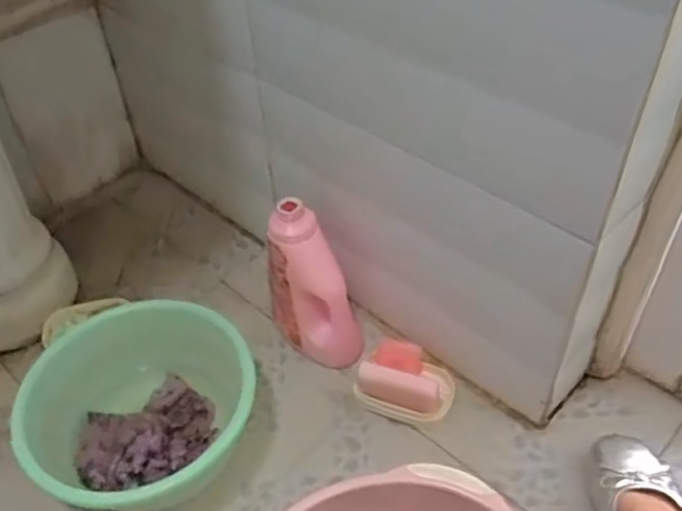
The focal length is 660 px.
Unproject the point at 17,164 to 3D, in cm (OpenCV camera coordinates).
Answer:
(-53.5, -15.1, 110.2)

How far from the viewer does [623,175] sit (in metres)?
0.56

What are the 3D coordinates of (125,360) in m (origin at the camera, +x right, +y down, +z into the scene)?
(-0.269, 0.131, 0.825)

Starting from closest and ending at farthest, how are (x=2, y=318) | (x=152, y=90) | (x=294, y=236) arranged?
(x=294, y=236), (x=2, y=318), (x=152, y=90)

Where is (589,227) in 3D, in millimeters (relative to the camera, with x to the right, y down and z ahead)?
(220, -25, 592)

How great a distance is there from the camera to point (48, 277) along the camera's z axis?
96.1 centimetres

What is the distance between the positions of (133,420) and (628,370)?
630 millimetres

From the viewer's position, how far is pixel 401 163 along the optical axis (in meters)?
0.73

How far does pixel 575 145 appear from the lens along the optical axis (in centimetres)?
56.5

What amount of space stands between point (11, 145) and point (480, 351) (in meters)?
0.81

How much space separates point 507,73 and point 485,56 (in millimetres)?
24

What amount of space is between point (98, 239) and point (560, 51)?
82.6 centimetres

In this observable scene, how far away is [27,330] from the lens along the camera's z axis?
946 mm

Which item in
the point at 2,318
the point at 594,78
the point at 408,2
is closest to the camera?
the point at 594,78

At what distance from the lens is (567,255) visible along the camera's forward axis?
0.62 m

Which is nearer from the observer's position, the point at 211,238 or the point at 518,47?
the point at 518,47

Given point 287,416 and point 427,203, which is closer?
point 427,203

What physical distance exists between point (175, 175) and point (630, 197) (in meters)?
0.84

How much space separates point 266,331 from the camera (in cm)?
94.0

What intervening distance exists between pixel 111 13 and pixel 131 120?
0.20 meters

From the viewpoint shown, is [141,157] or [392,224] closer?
[392,224]

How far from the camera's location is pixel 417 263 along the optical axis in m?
0.80

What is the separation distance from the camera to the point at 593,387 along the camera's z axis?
84.1 centimetres
